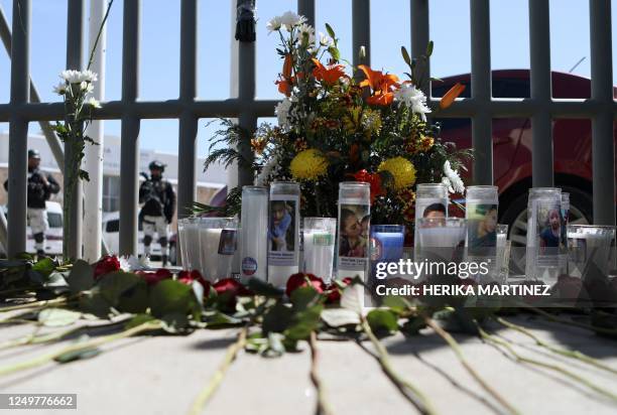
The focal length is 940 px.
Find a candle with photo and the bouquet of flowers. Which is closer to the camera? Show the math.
Candle with photo: pixel (283, 232), depth ≈ 188.6 cm
Bouquet of flowers: pixel (345, 129), depth ≈ 223.6 cm
Comparison: 188.6 < 223.6
Answer: candle with photo
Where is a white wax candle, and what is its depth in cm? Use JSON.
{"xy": [254, 233], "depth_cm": 193.3}
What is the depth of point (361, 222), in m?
1.907
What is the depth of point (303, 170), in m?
2.145
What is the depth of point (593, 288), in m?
1.837
